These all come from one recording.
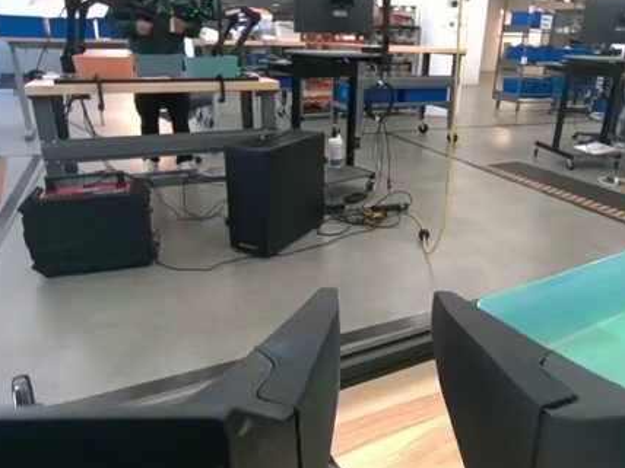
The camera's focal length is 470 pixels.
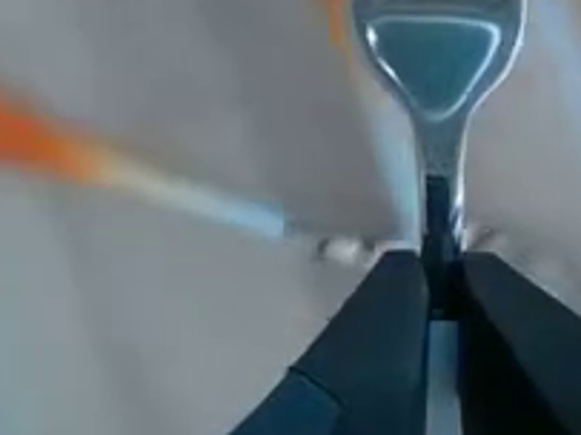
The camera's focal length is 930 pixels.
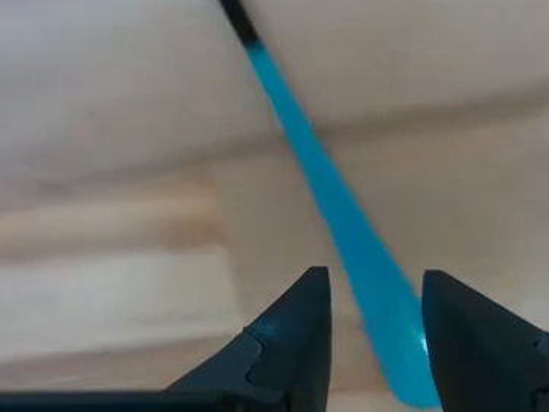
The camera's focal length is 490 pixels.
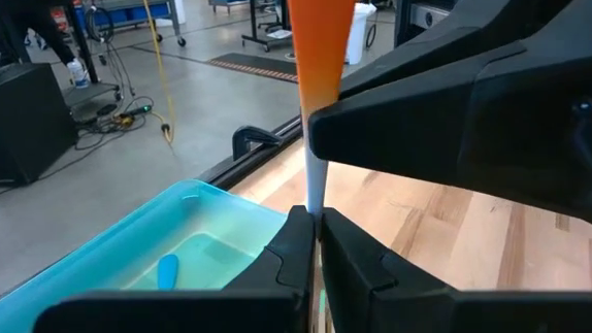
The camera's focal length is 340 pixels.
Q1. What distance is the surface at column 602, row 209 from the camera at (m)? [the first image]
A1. 3.17 m

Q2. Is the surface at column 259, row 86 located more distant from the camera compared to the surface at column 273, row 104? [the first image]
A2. Nope

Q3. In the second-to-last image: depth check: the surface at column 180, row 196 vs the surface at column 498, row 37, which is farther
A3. The surface at column 180, row 196

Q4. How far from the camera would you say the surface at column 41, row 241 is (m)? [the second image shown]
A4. 0.22 m

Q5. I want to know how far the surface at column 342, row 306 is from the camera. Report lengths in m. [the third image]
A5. 0.12 m

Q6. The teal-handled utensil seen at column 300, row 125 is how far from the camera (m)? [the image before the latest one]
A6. 0.11 m

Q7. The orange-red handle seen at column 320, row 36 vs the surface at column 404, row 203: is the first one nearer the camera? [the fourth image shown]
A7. Yep

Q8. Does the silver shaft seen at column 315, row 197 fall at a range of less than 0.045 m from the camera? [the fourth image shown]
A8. Nope

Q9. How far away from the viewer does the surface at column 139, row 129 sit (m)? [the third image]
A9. 0.12 m

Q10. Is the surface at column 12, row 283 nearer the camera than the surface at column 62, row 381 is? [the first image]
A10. Nope

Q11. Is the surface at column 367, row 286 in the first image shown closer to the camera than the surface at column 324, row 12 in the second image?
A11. Nope

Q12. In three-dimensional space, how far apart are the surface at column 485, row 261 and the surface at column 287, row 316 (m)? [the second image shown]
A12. 0.11 m

